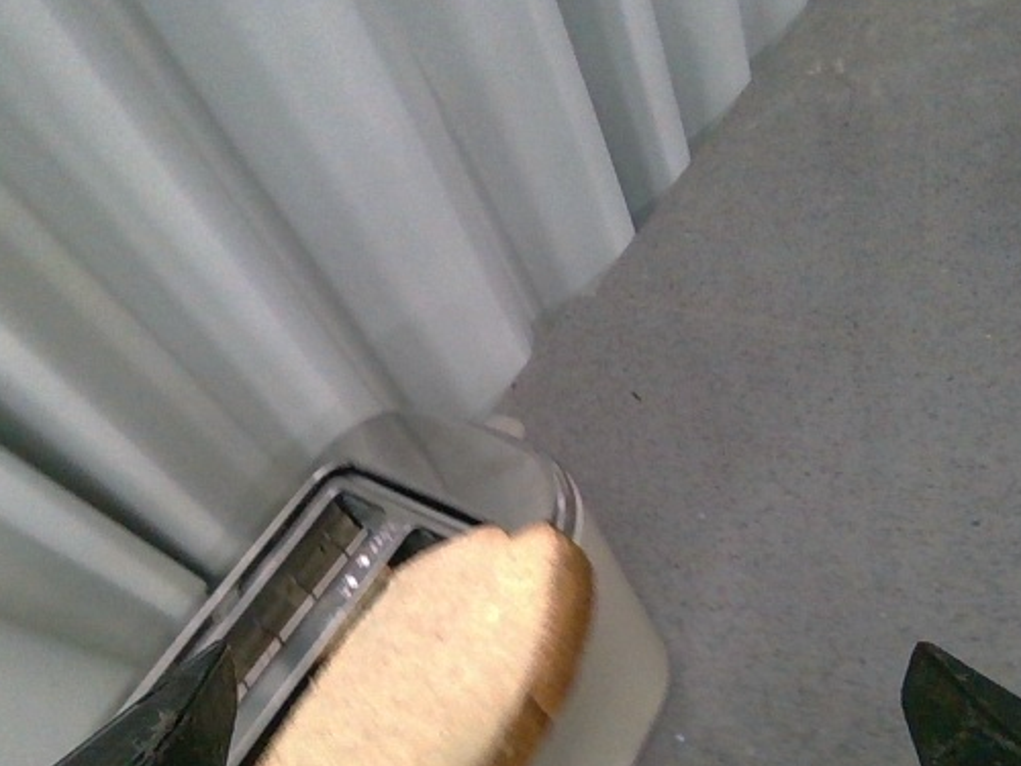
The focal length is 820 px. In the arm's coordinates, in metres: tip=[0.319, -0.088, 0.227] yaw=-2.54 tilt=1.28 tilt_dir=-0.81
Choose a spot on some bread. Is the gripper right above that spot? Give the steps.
Bread: pixel (423, 687)
Going straight down, the gripper lands: below the picture
Error right in the picture ≈ -0.086 m
Error up in the picture ≈ 0.066 m
Picture right, in the arm's axes = (cos(yaw), sin(yaw)) = (cos(-2.54), sin(-2.54)) = (-0.824, -0.566)
Picture up, in the arm's axes = (-sin(yaw), cos(yaw)) = (0.566, -0.824)
Move = error right × picture right + error up × picture up = -0.086 × (-0.824, -0.566) + 0.066 × (0.566, -0.824) = (0.108, -0.006) m
New position = tip + move = (0.319, -0.088) + (0.108, -0.006) = (0.427, -0.094) m
Distance to move = √(0.108² + (-0.006)²) = 0.108 m
Lined up (within 0.02 m)? 0.108 ≥ 0.02, so no
